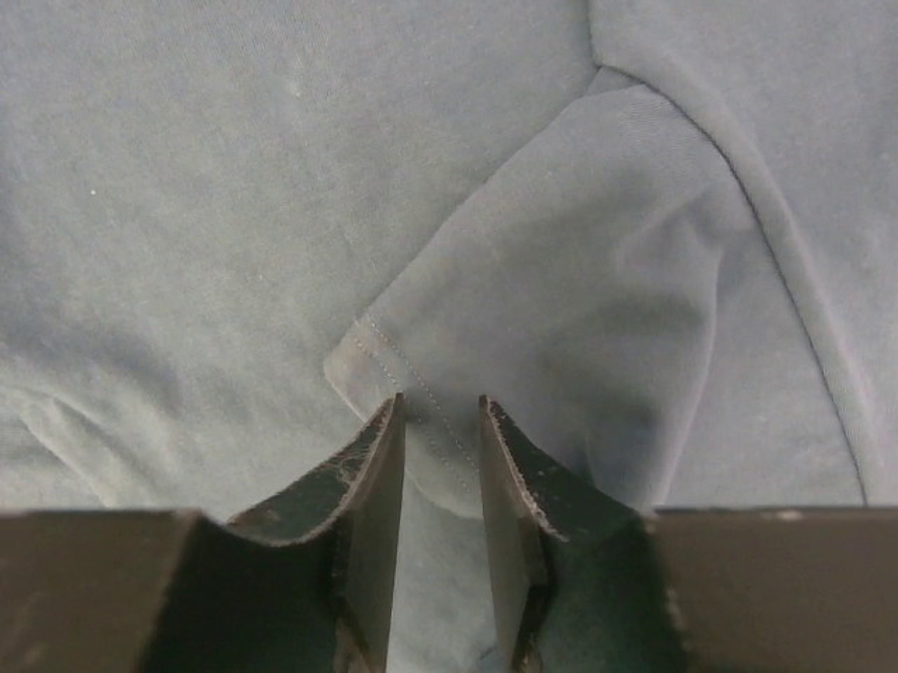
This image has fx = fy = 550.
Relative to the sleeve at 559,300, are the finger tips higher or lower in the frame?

lower

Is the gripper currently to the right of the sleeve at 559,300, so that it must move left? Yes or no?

no

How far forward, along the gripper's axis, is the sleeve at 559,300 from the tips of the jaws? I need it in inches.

0.9 inches

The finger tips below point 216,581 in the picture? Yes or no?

no

